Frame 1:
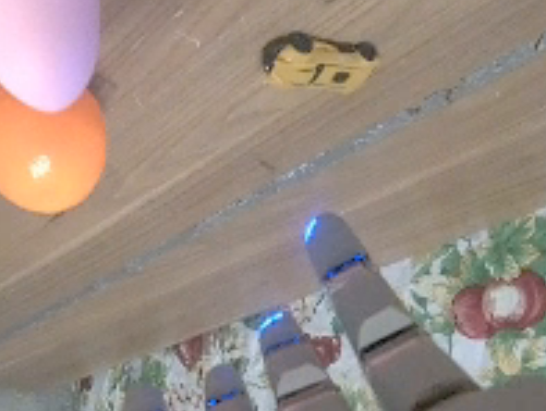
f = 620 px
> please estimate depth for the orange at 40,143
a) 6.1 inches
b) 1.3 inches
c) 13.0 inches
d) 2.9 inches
c)
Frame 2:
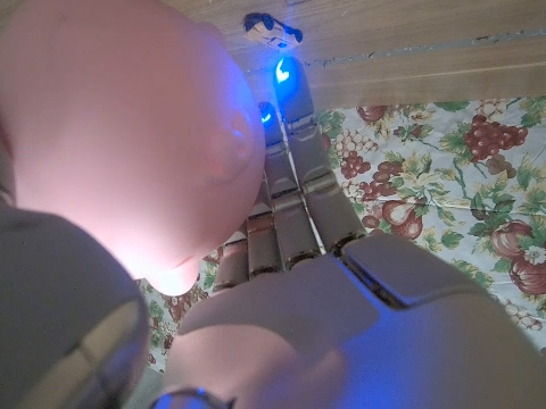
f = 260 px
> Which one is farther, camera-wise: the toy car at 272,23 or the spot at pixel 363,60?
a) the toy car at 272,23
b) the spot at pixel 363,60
b)
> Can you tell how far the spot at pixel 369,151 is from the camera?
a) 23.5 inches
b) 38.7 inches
a)
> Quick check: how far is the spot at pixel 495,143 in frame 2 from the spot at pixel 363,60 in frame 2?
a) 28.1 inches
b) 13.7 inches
b)
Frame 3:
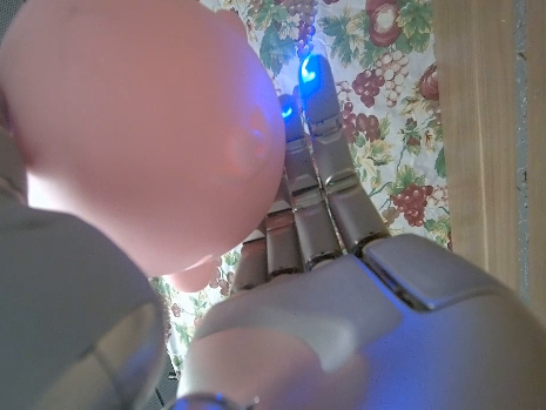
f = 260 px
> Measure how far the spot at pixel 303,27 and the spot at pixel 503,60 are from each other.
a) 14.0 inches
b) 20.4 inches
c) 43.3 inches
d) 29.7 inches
a)
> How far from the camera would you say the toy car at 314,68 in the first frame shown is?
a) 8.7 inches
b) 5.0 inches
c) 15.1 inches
c)
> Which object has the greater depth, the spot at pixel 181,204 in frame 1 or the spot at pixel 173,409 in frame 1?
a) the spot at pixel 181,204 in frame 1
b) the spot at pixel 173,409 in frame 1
b)
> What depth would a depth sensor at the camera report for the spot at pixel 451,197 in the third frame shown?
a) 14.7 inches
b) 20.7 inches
b)
